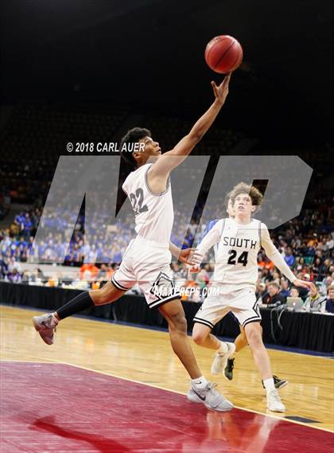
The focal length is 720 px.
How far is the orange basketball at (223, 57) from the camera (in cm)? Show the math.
Opposite edges: (223, 34), (223, 74)
Physical span ≈ 30.4 cm
Apparent span = 74 − 34 = 40 px
Depth = focal length × physical span / apparent span = 720 × 30.4 / 40 = 547.2 cm
